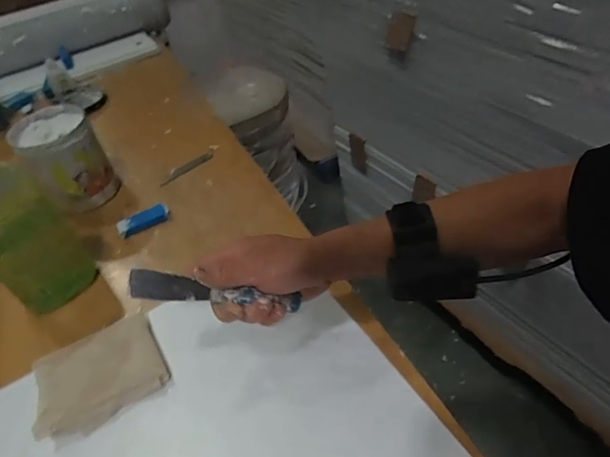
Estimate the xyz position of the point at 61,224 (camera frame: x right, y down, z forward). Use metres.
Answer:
(-0.270, -0.004, 0.507)

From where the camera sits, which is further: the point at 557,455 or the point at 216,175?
the point at 557,455

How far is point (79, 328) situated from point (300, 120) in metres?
1.211

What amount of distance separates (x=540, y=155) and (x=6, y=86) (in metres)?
1.080

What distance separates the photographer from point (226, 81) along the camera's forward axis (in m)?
1.125

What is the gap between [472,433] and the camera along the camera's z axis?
1.102m

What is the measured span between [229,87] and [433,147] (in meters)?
0.522

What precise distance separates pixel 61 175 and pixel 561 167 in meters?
0.586

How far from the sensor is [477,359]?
118.8 cm

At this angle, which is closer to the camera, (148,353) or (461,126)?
(148,353)

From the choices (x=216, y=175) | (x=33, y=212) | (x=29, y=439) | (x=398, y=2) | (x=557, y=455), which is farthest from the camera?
(x=557, y=455)

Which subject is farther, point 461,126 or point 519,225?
point 461,126

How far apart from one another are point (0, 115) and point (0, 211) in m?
0.505

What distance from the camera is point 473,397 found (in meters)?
1.146

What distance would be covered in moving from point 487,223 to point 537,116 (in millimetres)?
493

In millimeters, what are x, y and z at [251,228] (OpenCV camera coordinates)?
(-71, 0, 606)

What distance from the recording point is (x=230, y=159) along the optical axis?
2.314ft

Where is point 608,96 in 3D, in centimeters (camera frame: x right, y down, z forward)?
(44.1, -19.2, 64.5)

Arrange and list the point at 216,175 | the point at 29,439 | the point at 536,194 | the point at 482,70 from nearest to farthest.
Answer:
the point at 536,194
the point at 29,439
the point at 216,175
the point at 482,70

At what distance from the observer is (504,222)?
35.4 centimetres

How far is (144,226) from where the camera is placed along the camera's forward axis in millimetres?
615

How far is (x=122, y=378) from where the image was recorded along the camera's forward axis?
437mm

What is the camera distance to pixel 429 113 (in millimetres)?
947
